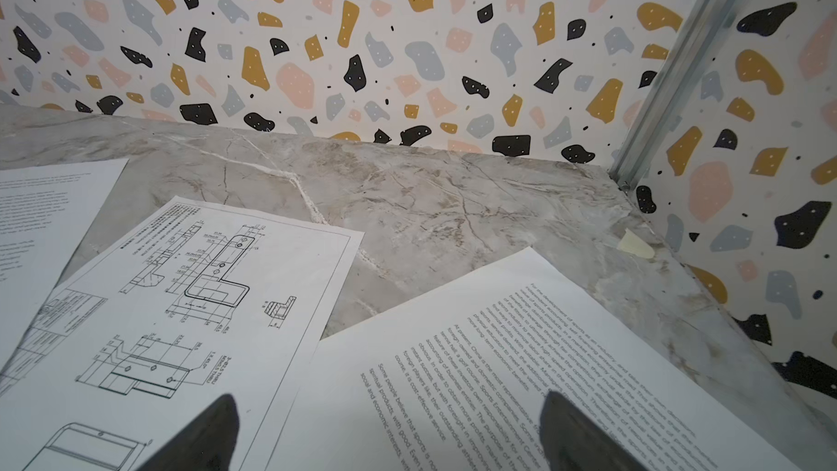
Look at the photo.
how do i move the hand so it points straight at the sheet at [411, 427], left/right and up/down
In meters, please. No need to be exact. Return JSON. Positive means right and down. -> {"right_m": 0.01, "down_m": 0.08}
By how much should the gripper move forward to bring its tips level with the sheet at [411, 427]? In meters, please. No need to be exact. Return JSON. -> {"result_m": 0.05}
